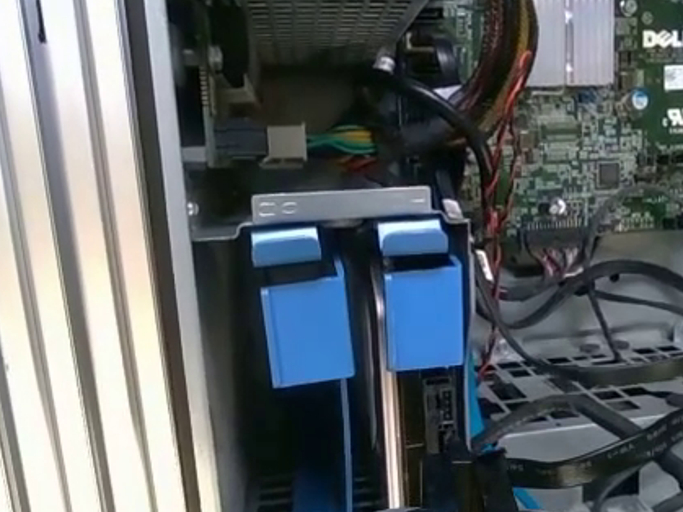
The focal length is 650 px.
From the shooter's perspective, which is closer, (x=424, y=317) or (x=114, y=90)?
(x=424, y=317)

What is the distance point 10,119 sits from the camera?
0.305 meters

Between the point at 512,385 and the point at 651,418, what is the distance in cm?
5.9

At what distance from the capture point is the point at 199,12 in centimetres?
16.9

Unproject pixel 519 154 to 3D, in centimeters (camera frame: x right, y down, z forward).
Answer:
(8.4, -4.8, 29.9)

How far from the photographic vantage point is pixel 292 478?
0.849ft

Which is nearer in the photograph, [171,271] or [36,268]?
[171,271]

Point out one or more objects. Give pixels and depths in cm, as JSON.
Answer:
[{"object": "disk", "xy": [423, 310], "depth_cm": 16.4}]

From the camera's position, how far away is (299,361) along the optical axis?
0.163 m

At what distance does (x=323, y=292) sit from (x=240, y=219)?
0.091ft

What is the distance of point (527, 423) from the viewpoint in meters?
0.240

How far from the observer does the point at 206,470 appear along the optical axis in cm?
15.5

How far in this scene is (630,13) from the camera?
29.5 cm

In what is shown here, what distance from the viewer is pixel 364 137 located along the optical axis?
236mm

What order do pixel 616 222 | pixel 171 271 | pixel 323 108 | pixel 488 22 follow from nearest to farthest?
pixel 171 271
pixel 488 22
pixel 323 108
pixel 616 222

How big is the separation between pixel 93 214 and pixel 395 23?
0.178 metres

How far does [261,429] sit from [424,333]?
6.14 inches

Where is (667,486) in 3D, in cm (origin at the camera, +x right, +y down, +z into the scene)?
(12.8, 9.0, 23.7)
